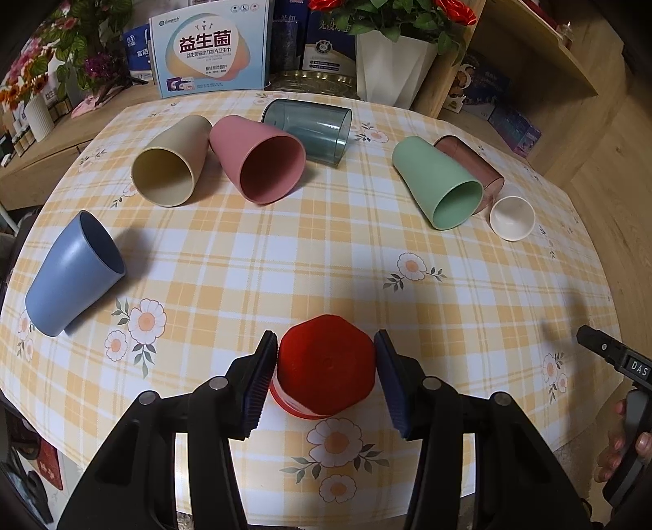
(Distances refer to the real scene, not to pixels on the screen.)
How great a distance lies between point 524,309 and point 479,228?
0.118m

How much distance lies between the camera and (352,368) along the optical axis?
9.8 cm

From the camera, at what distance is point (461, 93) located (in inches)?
19.91

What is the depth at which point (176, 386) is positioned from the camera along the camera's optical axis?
0.147 m

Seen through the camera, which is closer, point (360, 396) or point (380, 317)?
point (360, 396)

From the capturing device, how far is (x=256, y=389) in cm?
7.9

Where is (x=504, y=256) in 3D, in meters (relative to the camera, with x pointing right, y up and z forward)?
(0.231, 0.019, 0.262)

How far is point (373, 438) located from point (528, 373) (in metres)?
0.192

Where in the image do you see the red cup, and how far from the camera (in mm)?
(326, 369), 96 mm

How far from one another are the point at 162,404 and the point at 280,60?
71.7 cm

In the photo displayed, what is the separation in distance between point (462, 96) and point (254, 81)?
0.569 meters

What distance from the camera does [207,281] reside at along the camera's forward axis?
0.629ft

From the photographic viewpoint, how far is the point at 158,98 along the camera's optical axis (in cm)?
41.5

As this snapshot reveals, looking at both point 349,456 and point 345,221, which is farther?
point 345,221

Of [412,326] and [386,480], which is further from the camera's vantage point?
[412,326]

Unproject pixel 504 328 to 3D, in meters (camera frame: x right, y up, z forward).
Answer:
(0.191, -0.061, 0.211)

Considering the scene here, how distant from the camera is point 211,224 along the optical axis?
219mm

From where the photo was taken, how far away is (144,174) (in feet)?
0.635
